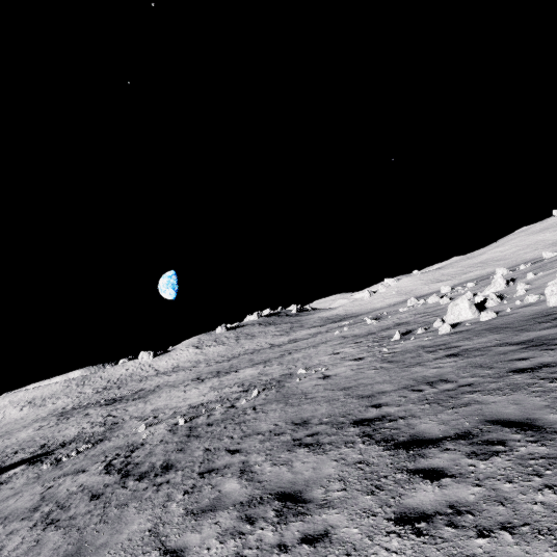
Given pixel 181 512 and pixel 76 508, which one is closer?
pixel 181 512

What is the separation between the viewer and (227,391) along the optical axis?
22.7 metres

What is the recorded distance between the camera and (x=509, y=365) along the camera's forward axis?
8.56 metres

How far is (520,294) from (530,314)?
7427 mm

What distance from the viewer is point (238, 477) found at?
7265 mm

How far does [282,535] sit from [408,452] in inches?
102

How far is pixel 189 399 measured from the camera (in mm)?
25085

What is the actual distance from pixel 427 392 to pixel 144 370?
245ft

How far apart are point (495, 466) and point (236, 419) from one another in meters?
10.3

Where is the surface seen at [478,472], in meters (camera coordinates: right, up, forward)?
(2.84, -2.76, 4.52)

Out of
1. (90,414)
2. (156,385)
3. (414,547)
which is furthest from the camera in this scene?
(156,385)

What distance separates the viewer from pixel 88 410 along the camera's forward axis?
41.7 meters

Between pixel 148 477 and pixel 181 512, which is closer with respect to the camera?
pixel 181 512

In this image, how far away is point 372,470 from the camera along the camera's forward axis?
559 centimetres

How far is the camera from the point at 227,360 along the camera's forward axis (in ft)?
176

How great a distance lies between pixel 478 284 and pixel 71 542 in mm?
44357

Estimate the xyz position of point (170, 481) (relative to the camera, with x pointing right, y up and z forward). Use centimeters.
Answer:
(-274, -525, 853)

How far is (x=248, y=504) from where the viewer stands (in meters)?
5.88

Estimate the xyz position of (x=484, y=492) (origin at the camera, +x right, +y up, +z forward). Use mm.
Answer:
(2645, -2753, 4077)

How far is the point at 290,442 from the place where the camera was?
331 inches

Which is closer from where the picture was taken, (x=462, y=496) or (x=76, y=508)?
(x=462, y=496)

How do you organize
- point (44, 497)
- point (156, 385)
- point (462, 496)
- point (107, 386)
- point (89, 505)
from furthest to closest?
point (107, 386) → point (156, 385) → point (44, 497) → point (89, 505) → point (462, 496)

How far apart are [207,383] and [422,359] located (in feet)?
75.8
